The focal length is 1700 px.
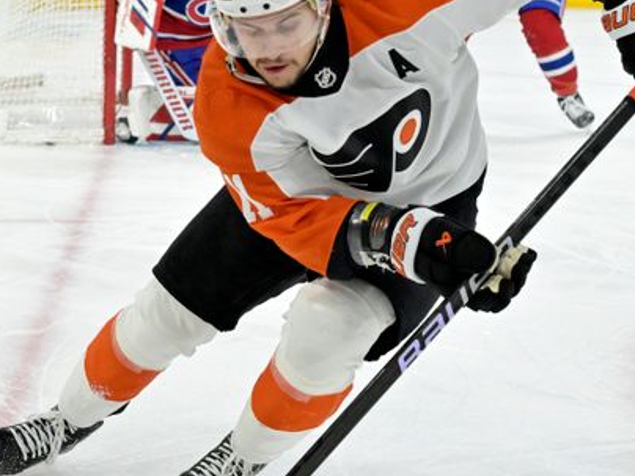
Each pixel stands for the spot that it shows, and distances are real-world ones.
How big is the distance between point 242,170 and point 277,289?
0.32 metres

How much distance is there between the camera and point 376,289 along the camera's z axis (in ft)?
7.61

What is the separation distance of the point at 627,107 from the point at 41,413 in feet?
3.43

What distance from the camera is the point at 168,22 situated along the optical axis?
5568mm

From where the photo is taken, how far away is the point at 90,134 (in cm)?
579

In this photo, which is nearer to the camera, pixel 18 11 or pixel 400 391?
pixel 400 391

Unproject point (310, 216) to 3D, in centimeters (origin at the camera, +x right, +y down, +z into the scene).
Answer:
(-1, -3, 223)

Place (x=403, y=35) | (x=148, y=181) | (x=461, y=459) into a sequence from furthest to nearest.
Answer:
(x=148, y=181), (x=461, y=459), (x=403, y=35)

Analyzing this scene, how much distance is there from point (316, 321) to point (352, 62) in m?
0.35

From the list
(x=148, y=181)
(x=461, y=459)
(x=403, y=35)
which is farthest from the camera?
(x=148, y=181)

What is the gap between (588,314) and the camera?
12.1ft

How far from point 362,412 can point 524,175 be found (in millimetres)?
3245

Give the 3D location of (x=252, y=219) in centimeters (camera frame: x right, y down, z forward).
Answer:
(-9, -3, 228)

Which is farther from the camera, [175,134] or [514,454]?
[175,134]

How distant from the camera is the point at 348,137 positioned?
7.32 feet

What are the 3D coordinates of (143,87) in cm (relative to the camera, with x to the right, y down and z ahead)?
(-60, -52, 585)

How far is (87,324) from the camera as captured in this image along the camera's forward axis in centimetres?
352

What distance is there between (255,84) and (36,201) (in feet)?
8.66

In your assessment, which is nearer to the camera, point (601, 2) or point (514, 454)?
point (601, 2)

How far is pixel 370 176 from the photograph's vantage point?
2.31 meters

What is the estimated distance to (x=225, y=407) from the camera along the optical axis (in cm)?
303

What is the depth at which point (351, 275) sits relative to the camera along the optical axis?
2.25 meters

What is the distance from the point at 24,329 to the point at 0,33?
259cm
